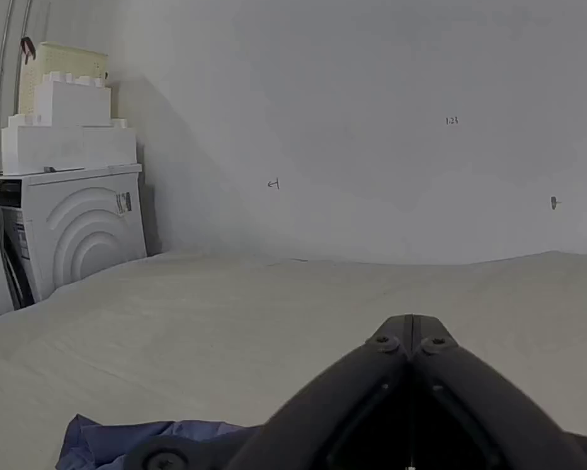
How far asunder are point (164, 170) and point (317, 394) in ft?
5.308

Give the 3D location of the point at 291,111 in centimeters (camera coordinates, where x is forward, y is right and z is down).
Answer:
(123.9, -1.8, -43.5)

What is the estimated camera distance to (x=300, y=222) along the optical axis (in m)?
1.317

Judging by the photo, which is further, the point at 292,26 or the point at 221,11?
the point at 221,11

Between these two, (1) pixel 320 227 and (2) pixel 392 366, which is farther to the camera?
(1) pixel 320 227

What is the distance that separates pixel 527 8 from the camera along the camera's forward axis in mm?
808

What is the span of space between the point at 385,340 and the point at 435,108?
3.639ft

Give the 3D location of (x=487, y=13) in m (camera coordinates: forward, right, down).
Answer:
(0.872, 0.597, -0.719)

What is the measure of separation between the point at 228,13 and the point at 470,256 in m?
1.318

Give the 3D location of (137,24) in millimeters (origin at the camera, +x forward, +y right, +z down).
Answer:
(1501, -852, -954)

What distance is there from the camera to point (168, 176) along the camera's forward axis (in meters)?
1.552

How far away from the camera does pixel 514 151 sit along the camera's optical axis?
3.118ft

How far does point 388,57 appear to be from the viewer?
1050 mm

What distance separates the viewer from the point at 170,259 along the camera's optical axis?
130.3 centimetres

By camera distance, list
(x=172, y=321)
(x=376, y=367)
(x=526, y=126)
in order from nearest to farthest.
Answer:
(x=376, y=367), (x=172, y=321), (x=526, y=126)

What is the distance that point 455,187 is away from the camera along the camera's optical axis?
1.058 m

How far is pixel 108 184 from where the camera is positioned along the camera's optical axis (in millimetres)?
1307

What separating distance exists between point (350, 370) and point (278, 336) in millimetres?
676

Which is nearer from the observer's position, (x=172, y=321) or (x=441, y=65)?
(x=172, y=321)

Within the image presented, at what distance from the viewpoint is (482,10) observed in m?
0.877

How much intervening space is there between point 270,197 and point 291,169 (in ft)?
0.452

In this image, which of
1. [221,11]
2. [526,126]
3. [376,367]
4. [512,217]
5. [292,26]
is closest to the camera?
[376,367]

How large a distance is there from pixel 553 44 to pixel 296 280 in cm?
111.6
